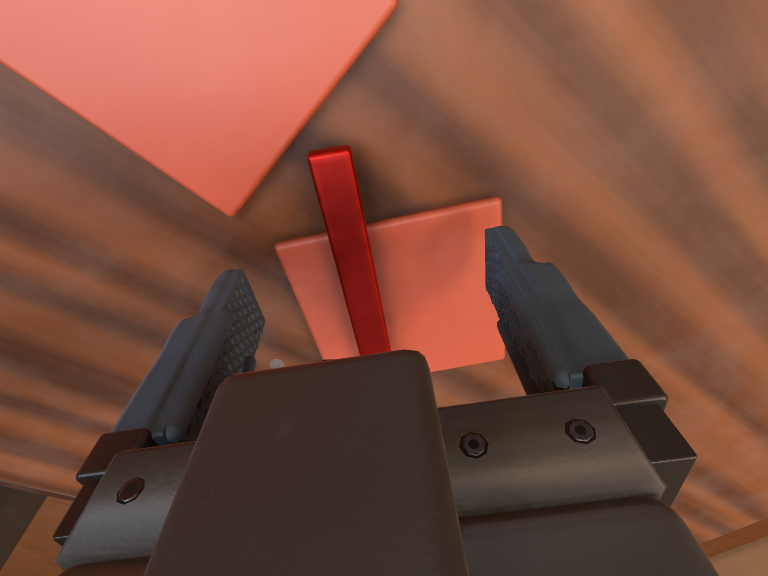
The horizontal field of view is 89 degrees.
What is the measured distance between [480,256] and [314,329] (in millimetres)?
98

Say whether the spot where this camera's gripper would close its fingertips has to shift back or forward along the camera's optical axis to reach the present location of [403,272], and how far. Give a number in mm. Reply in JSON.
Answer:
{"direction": "forward", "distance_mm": 39}

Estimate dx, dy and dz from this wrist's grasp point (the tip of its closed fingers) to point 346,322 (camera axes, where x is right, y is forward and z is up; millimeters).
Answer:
(-14, 57, -23)

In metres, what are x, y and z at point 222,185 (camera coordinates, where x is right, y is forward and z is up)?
(-0.069, 0.166, 0.044)

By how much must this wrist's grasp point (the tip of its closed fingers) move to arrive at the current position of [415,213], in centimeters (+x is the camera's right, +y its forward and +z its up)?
(2.1, 2.3, 3.1)

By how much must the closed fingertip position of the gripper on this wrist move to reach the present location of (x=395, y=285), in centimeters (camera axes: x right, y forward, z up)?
(1.2, 4.4, -0.3)

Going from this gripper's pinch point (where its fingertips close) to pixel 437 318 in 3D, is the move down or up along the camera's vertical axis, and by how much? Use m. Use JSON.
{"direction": "down", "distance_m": 0.021}

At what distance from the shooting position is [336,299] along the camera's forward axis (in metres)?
0.20

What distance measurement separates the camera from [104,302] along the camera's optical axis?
0.20m

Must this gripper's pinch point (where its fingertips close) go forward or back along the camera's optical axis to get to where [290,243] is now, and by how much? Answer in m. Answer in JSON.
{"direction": "forward", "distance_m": 0.027}

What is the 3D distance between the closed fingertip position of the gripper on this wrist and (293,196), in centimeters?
5.4

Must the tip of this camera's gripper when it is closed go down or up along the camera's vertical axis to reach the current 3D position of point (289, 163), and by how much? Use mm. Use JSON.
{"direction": "up", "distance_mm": 50}

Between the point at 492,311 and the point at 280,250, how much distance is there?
0.12m

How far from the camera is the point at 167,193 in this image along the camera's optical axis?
17.2cm

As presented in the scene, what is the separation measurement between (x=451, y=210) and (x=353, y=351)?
0.332ft

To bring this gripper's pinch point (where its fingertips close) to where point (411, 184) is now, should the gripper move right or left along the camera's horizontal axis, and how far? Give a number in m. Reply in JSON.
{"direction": "right", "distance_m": 0.019}

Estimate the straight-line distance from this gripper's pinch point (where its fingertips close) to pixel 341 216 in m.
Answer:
0.03

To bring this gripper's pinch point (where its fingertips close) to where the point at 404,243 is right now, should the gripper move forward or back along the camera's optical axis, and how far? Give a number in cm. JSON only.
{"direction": "forward", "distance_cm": 2.9}

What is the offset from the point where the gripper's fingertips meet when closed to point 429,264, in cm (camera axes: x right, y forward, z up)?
(2.9, 3.7, 0.8)

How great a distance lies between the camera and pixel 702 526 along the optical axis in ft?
1.39
